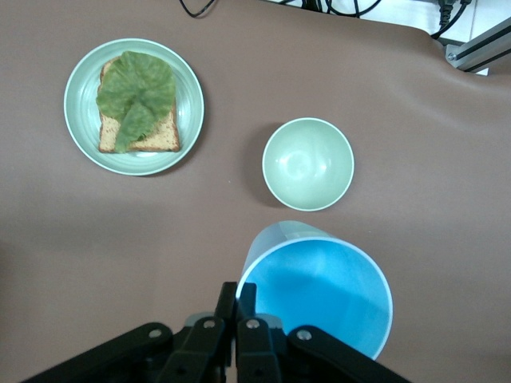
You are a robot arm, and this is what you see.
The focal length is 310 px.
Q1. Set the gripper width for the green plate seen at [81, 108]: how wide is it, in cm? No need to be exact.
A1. 20

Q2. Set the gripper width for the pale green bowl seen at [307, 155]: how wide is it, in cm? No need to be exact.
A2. 13

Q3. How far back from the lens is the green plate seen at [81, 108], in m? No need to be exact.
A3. 0.45

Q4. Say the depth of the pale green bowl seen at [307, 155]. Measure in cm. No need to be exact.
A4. 49

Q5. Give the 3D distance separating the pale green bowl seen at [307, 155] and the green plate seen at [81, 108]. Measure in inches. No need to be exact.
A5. 14

